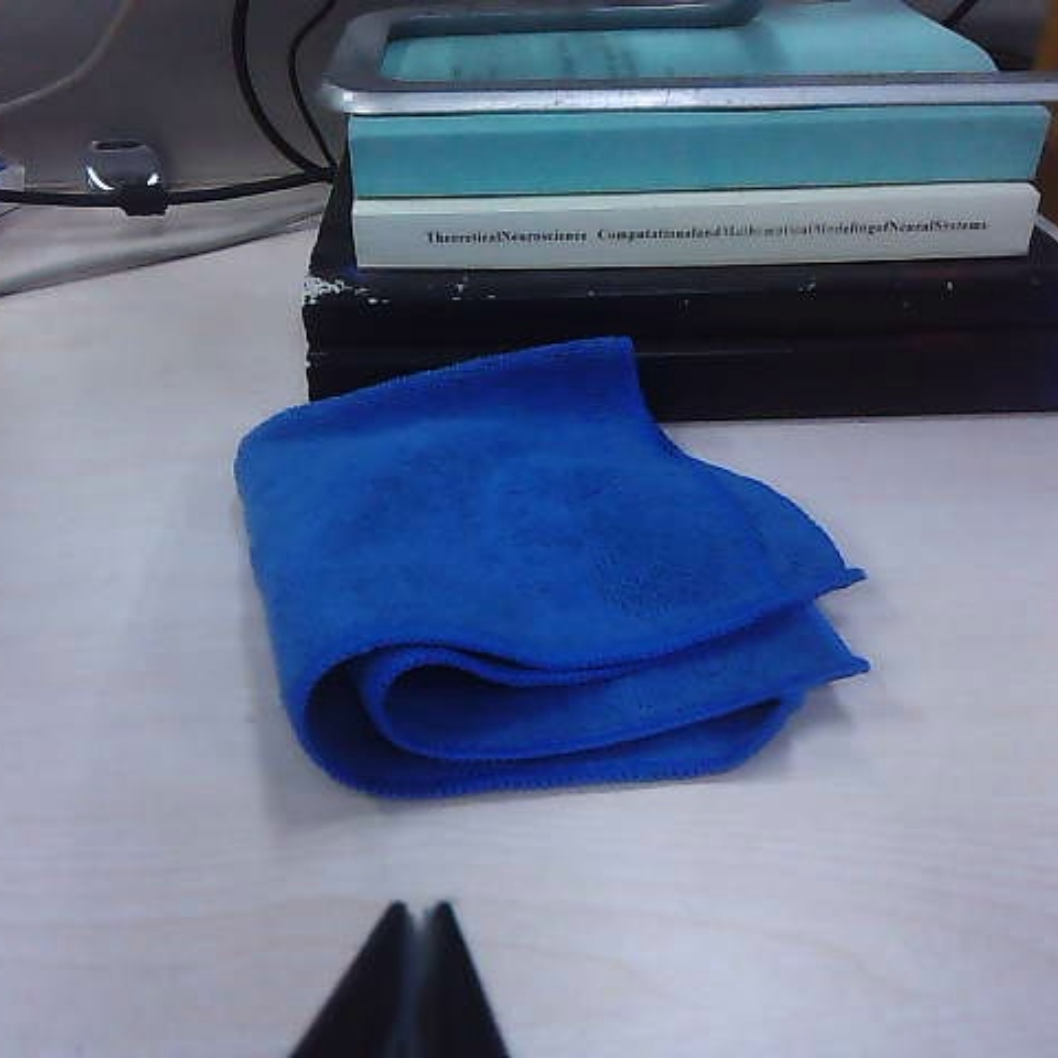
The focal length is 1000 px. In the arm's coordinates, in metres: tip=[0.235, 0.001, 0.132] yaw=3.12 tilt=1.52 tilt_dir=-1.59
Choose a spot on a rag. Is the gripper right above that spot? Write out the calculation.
Rag: at (534, 563)
Going straight down, the gripper lands: below the image
Offset right in the image ≈ 0.008 m
Offset up in the image ≈ 0.178 m
Image right, in the arm's axes = (cos(yaw), sin(yaw)) = (cos(3.12), sin(3.12)) = (-1.000, 0.022)
Image up, in the arm's axes = (-sin(yaw), cos(yaw)) = (-0.022, -1.000)
Move = offset right × image right + offset up × image up = 0.008 × (-1.000, 0.022) + 0.178 × (-0.022, -1.000) = (-0.012, -0.178) m
New position = tip + move = (0.235, 0.001) + (-0.012, -0.178) = (0.223, -0.177) m
Length of the move = √((-0.012)² + (-0.178)²) = 0.178 m
Lined up (within 0.02 m)? 0.178 ≥ 0.02, so no
